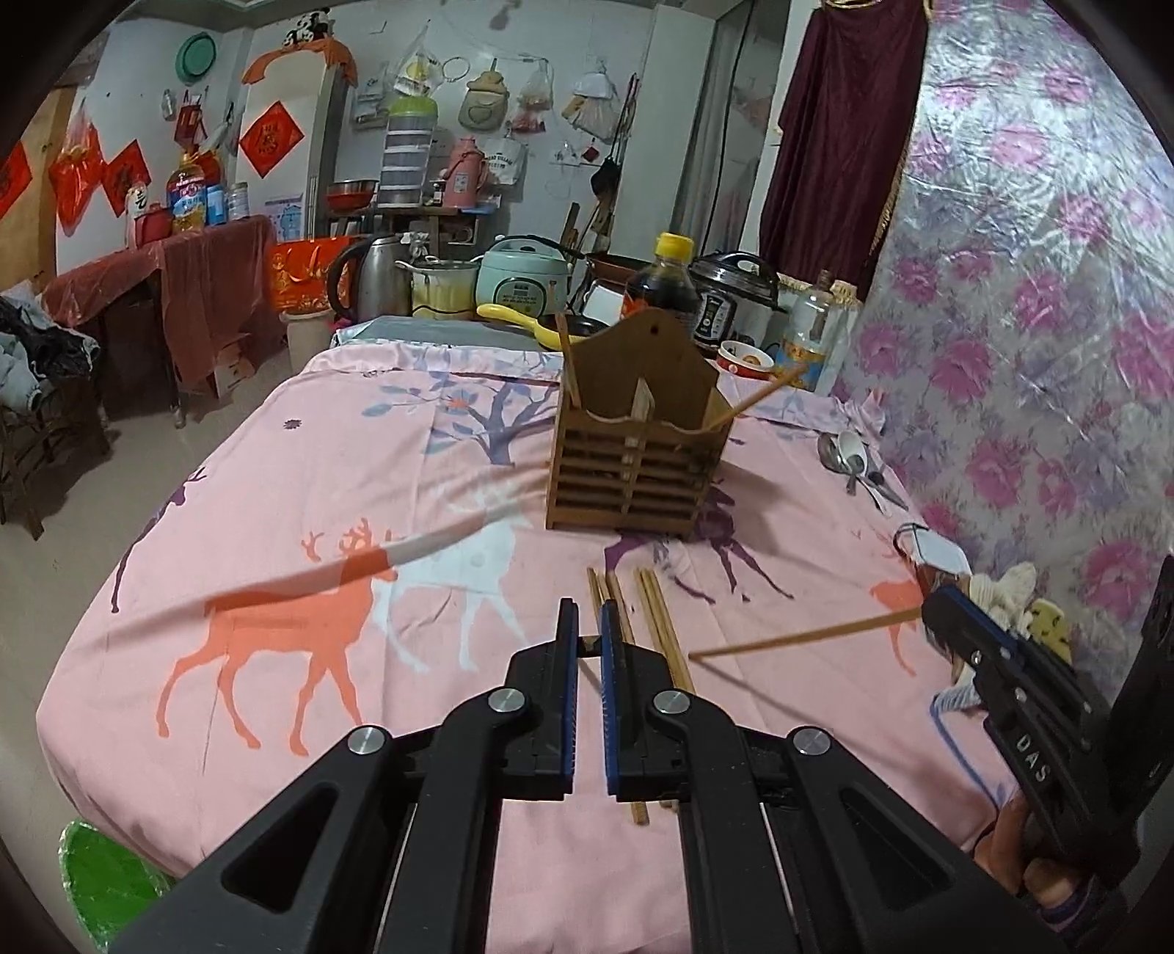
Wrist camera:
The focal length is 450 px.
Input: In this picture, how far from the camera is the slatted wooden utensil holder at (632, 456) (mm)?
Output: It's 381mm away.
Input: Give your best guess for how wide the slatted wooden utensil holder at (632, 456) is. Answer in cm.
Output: 14.6cm
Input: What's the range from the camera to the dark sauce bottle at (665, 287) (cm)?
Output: Around 37.3cm.
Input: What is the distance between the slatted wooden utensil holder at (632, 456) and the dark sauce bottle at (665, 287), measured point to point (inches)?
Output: Best guess: 6.2in.
